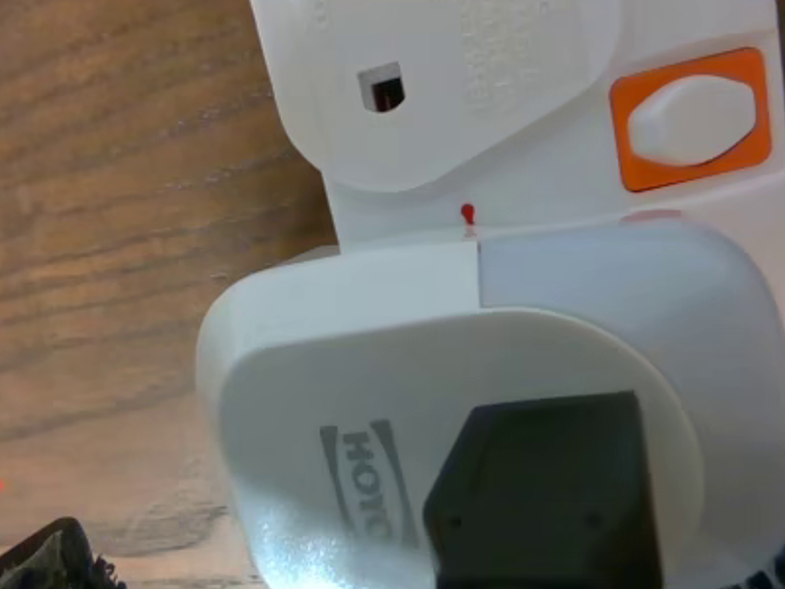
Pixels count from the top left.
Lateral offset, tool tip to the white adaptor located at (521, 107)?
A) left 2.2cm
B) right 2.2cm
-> B
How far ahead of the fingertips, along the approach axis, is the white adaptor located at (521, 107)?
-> 1.8cm
